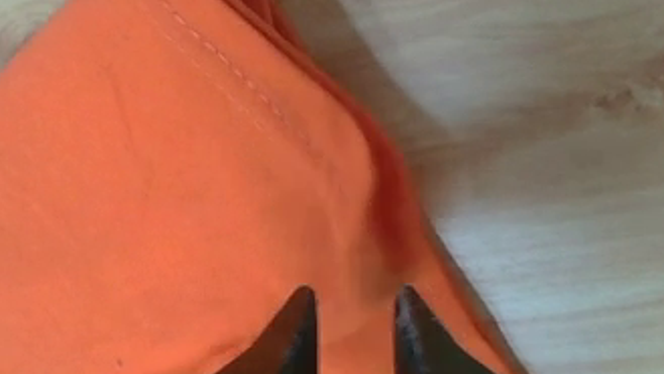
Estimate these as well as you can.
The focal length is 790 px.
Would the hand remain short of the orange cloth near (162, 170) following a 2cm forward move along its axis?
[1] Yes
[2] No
[1] Yes
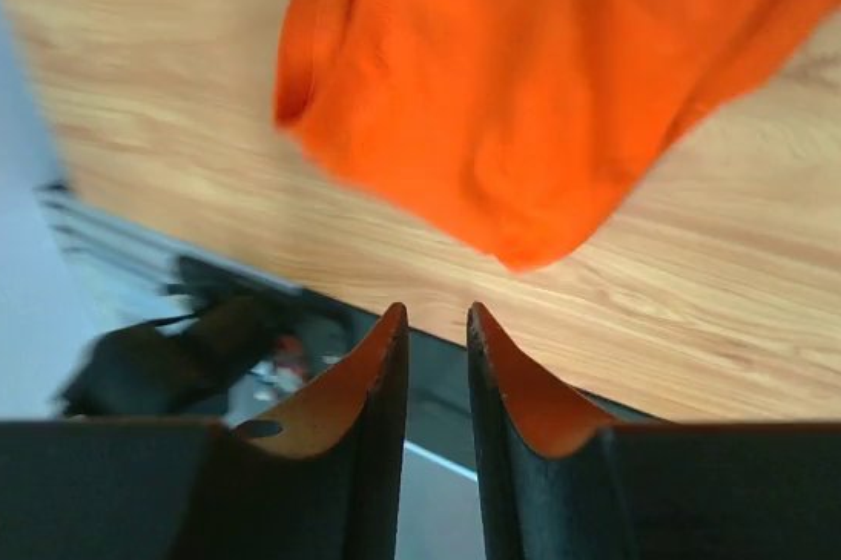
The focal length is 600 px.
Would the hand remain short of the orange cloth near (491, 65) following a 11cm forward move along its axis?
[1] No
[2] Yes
[2] Yes
